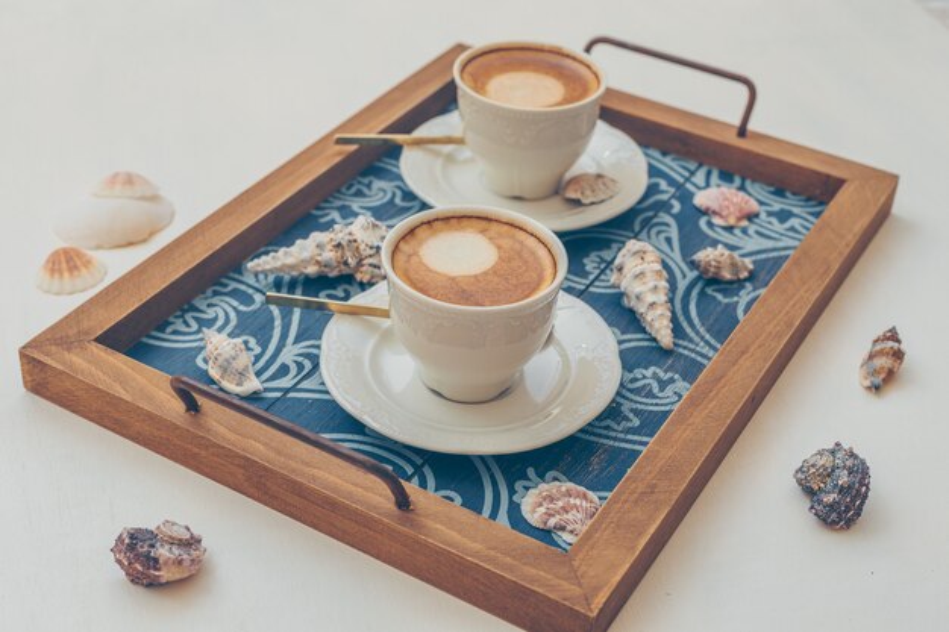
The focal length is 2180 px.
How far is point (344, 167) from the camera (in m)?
1.26
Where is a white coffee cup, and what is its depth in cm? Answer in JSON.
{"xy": [472, 329], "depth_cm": 102.3}
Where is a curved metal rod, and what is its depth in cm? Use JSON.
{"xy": [293, 431], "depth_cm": 98.1}
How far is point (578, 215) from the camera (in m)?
1.23
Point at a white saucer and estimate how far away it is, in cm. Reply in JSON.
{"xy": [487, 423], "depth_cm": 105.5}
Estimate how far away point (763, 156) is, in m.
1.30
